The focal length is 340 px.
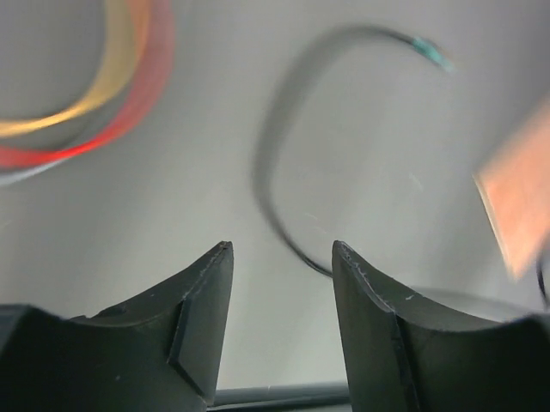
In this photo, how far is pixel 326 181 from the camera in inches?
14.63

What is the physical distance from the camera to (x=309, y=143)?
0.350 m

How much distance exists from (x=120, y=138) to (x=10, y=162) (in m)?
0.080

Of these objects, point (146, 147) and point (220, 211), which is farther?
point (220, 211)

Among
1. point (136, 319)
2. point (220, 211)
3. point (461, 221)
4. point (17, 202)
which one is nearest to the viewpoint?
point (136, 319)

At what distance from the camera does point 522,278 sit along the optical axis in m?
0.599

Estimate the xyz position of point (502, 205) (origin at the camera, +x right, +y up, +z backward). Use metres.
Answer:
(0.330, 0.002, -0.492)

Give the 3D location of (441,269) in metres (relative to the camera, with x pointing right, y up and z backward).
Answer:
(0.241, -0.094, -0.497)

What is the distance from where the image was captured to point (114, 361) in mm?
51

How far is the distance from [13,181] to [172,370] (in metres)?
0.265

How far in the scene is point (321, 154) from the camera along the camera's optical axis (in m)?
0.359

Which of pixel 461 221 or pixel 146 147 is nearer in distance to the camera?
pixel 146 147

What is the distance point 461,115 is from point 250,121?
28.6 cm

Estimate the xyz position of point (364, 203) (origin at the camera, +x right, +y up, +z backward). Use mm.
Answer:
(102, 3, -402)

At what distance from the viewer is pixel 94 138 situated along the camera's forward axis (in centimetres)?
26.9

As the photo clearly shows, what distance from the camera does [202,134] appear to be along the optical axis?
30.3 cm

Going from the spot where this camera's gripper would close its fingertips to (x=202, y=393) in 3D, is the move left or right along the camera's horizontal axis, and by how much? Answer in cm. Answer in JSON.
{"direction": "left", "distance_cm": 2.3}

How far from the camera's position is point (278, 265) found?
37.6cm

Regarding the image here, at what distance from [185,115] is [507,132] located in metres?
0.445

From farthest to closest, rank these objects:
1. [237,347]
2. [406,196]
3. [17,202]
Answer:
[406,196] > [237,347] > [17,202]

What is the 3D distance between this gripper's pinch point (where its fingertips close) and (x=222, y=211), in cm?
19.1

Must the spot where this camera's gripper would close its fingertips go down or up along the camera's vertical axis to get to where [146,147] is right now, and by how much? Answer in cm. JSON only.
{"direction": "up", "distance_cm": 7.0}

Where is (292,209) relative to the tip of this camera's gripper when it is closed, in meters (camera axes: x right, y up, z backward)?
(0.013, 0.016, -0.214)

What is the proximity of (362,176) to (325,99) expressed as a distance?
0.330 ft

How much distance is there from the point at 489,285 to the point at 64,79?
0.645 metres

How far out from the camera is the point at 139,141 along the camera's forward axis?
0.930 ft

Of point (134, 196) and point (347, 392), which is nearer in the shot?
point (134, 196)
